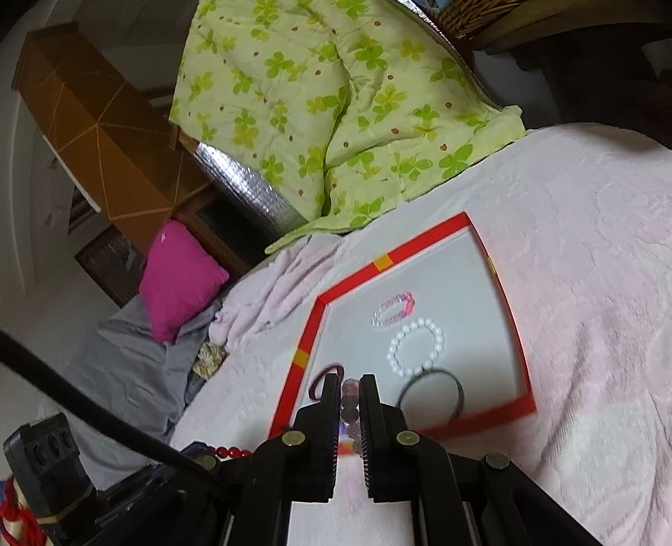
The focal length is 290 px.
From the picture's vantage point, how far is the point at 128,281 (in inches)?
144.96

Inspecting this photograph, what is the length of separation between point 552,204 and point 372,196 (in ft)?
1.65

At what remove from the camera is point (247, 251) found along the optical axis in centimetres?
114.2

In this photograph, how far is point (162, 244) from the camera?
3.038 ft

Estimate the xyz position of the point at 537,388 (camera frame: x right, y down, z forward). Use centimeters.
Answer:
(14.3, 7.8, 15.6)

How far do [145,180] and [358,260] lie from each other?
924 mm

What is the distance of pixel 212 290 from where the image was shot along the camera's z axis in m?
0.90

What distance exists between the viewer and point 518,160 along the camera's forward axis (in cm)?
40.4

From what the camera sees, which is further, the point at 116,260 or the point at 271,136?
the point at 116,260

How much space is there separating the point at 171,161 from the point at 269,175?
0.49 m

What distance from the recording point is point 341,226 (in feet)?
2.43

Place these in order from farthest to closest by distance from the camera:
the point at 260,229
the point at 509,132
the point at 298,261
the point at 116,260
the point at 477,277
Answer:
the point at 116,260
the point at 260,229
the point at 298,261
the point at 509,132
the point at 477,277

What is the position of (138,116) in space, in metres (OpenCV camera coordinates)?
(-0.909, -0.758, 0.967)

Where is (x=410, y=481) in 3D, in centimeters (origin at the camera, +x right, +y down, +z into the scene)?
(2.0, 5.6, 6.1)

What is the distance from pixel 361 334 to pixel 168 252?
86.1 cm

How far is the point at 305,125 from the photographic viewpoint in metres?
0.80

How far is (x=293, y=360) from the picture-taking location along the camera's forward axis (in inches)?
14.41

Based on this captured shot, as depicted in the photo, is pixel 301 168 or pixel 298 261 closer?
pixel 298 261

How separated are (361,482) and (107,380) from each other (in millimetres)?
958

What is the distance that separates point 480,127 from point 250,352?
773 mm

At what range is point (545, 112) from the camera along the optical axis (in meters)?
0.66

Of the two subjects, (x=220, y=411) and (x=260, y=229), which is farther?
(x=260, y=229)

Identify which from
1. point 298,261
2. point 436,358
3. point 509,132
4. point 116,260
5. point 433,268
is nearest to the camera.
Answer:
point 436,358
